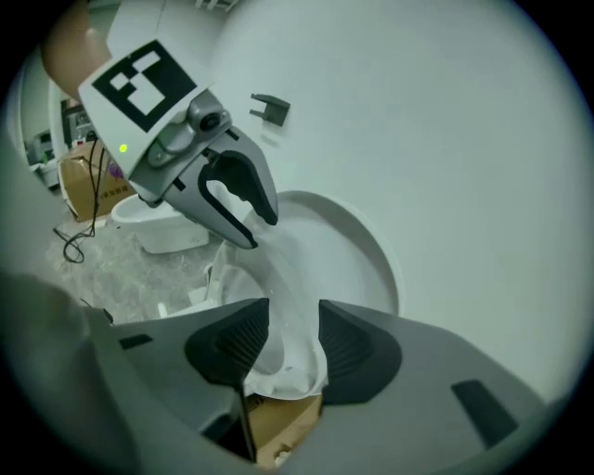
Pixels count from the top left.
the surface at 215,173 camera depth ... 16.5 centimeters
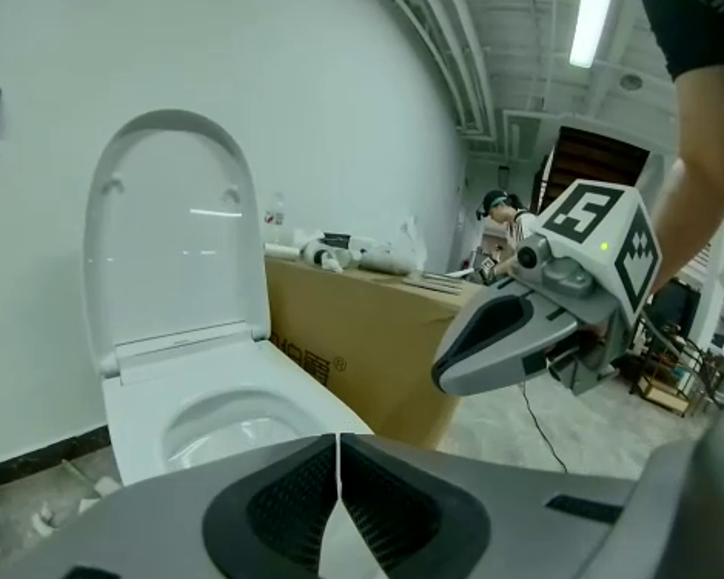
the surface at 147,224 camera depth ... 34.7 centimeters
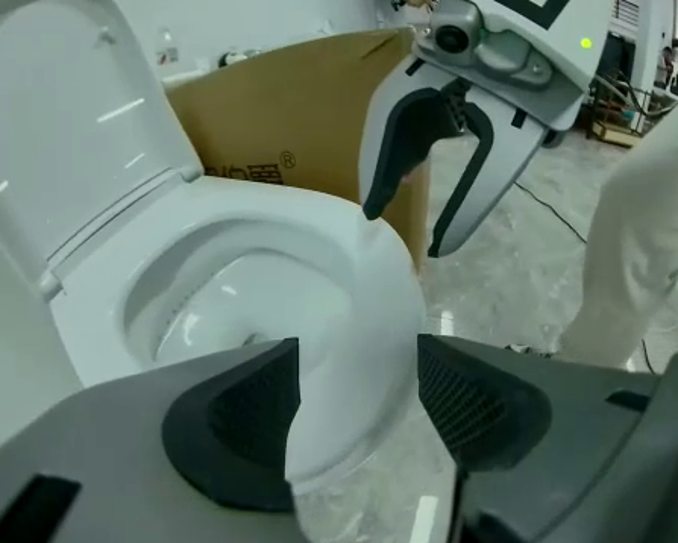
the surface at 287,310 camera depth ... 39.3 centimeters
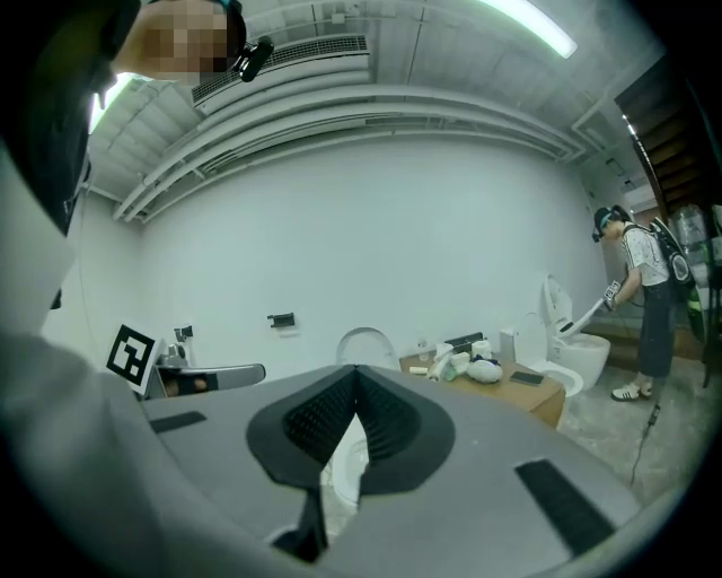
the surface at 253,189 camera depth ... 125.0 centimeters
